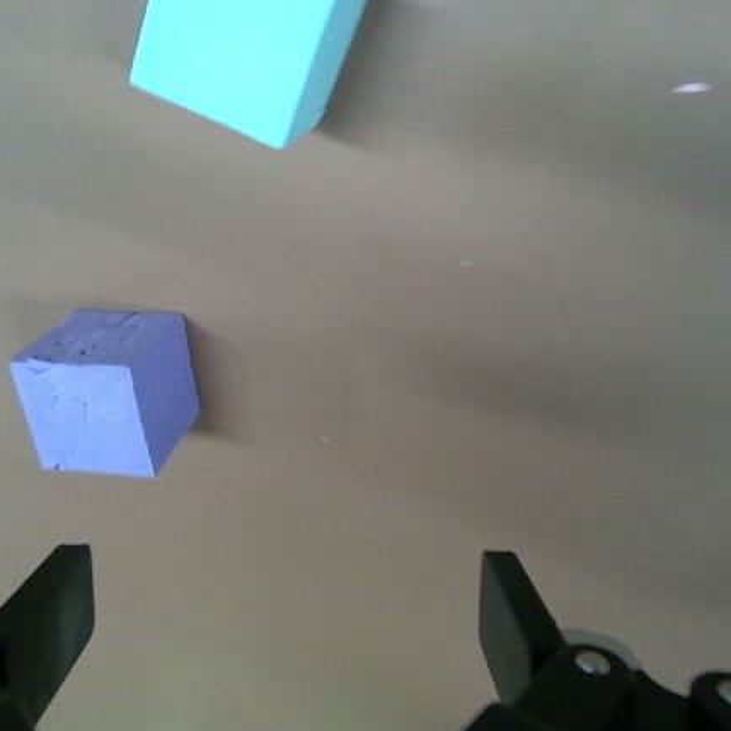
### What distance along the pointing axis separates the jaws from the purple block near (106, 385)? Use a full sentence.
In the gripper's forward direction, the gap from the tips to the purple block near (106, 385) measures 132 mm.

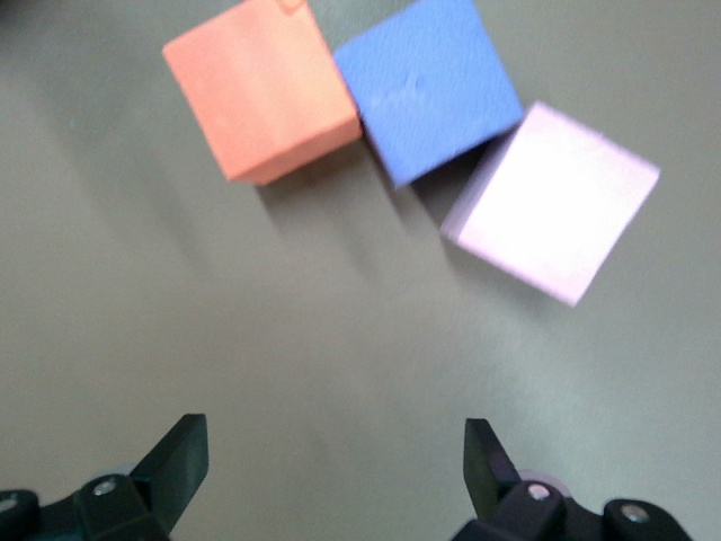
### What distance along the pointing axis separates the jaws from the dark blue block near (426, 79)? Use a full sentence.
In the gripper's forward direction, the gap from the tips to the dark blue block near (426, 79) measures 22 mm.

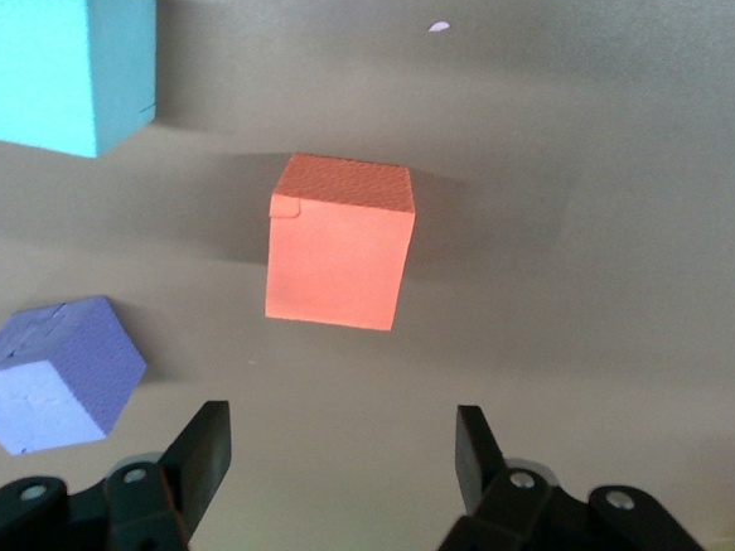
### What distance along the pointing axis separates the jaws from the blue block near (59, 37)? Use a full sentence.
In the gripper's forward direction, the gap from the tips to the blue block near (59, 37) measures 15 mm.

